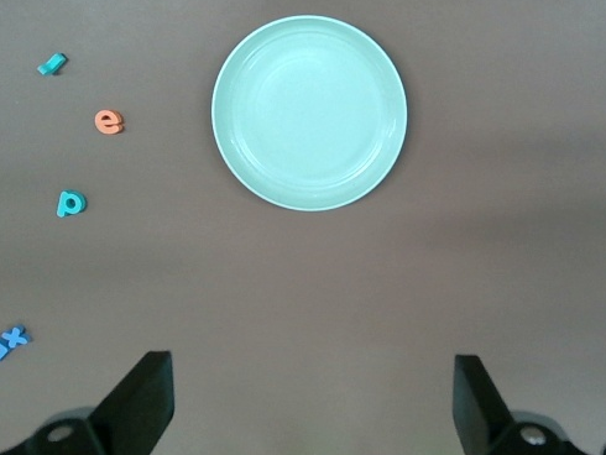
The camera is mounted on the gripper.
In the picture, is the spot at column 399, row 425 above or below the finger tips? below
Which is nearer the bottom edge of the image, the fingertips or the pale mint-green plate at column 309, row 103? the fingertips
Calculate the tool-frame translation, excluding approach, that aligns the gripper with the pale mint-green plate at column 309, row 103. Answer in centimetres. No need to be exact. 3 cm to the left, then 11 cm up
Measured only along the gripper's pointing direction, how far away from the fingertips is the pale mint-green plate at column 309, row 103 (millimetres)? 355 mm
